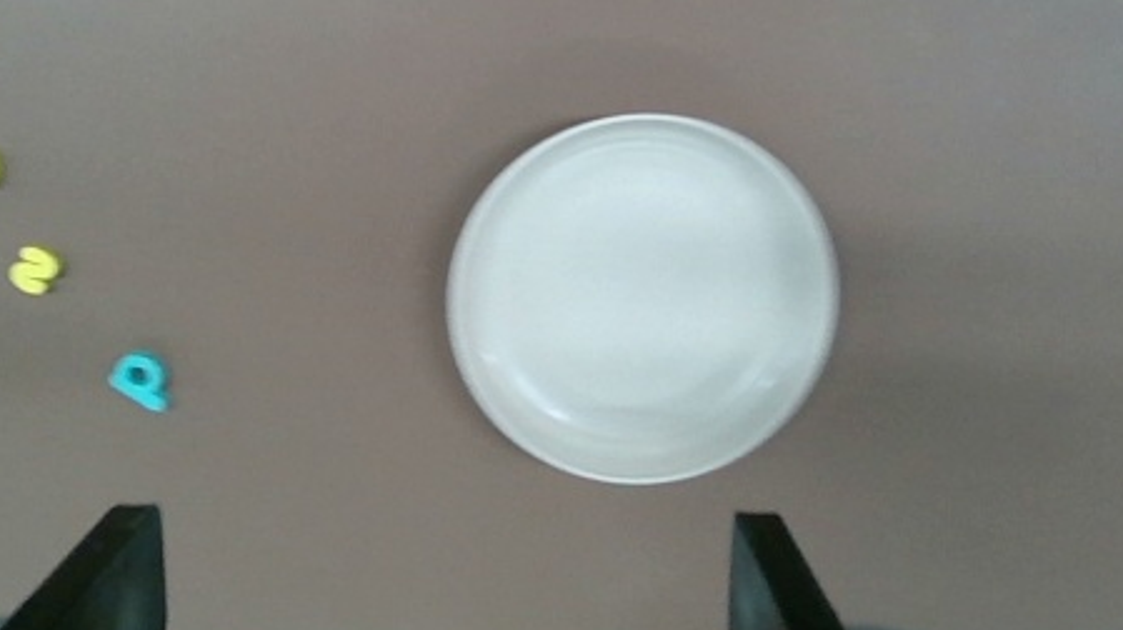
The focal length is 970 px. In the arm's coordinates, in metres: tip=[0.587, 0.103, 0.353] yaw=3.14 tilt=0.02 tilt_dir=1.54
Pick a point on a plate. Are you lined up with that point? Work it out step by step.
Plate: at (644, 288)
Going straight down, the gripper lands at: (491, 212)
Error right in the picture ≈ 0.080 m
Error up in the picture ≈ -0.044 m
Picture right, in the arm's axes = (cos(yaw), sin(yaw)) = (cos(3.14), sin(3.14)) = (-1.000, 0.002)
Picture up, in the arm's axes = (-sin(yaw), cos(yaw)) = (-0.002, -1.000)
Move = error right × picture right + error up × picture up = 0.080 × (-1.000, 0.002) + (-0.044) × (-0.002, -1.000) = (-0.080, 0.044) m
Target = tip + move = (0.587, 0.103) + (-0.080, 0.044) = (0.507, 0.147) m
Distance to move = √((-0.080)² + 0.044²) = 0.091 m
Lined up (within 0.02 m)? 0.091 ≥ 0.02, so no
